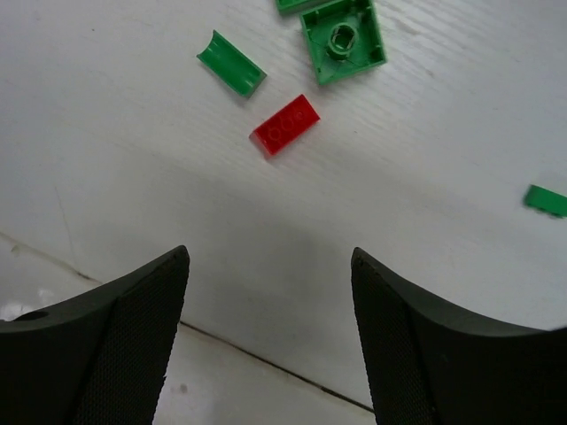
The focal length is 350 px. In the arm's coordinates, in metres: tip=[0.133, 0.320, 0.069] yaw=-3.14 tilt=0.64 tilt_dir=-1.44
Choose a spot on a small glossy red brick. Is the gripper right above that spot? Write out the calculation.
Small glossy red brick: at (294, 119)
Spot straight below the gripper: (282, 223)
Offset right in the image ≈ 0.006 m
Offset up in the image ≈ 0.058 m
Image right, in the arm's axes = (cos(yaw), sin(yaw)) = (cos(-3.14), sin(-3.14)) = (-1.000, -0.002)
Image up, in the arm's axes = (-sin(yaw), cos(yaw)) = (0.002, -1.000)
Move = offset right × image right + offset up × image up = 0.006 × (-1.000, -0.002) + 0.058 × (0.002, -1.000) = (-0.006, -0.058) m
New position = tip + move = (0.133, 0.320) + (-0.006, -0.058) = (0.127, 0.262) m
Distance to move = √((-0.006)² + (-0.058)²) = 0.058 m
Lined up (within 0.02 m)? 0.058 ≥ 0.02, so no
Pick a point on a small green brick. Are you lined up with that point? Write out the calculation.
Small green brick: at (538, 198)
Spot straight below the gripper: (282, 223)
Offset right in the image ≈ 0.137 m
Offset up in the image ≈ 0.020 m
Image right, in the arm's axes = (cos(yaw), sin(yaw)) = (cos(-3.14), sin(-3.14)) = (-1.000, -0.002)
Image up, in the arm's axes = (-sin(yaw), cos(yaw)) = (0.002, -1.000)
Move = offset right × image right + offset up × image up = 0.137 × (-1.000, -0.002) + 0.020 × (0.002, -1.000) = (-0.137, -0.020) m
New position = tip + move = (0.133, 0.320) + (-0.137, -0.020) = (-0.004, 0.300) m
Distance to move = √((-0.137)² + (-0.020)²) = 0.138 m
Lined up (within 0.02 m)? 0.138 ≥ 0.02, so no
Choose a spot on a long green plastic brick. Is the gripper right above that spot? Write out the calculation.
Long green plastic brick: at (243, 75)
Spot straight below the gripper: (282, 223)
Offset right in the image ≈ -0.019 m
Offset up in the image ≈ 0.079 m
Image right, in the arm's axes = (cos(yaw), sin(yaw)) = (cos(-3.14), sin(-3.14)) = (-1.000, -0.002)
Image up, in the arm's axes = (-sin(yaw), cos(yaw)) = (0.002, -1.000)
Move = offset right × image right + offset up × image up = -0.019 × (-1.000, -0.002) + 0.079 × (0.002, -1.000) = (0.019, -0.079) m
New position = tip + move = (0.133, 0.320) + (0.019, -0.079) = (0.152, 0.241) m
Distance to move = √(0.019² + (-0.079)²) = 0.081 m
Lined up (within 0.02 m)? 0.081 ≥ 0.02, so no
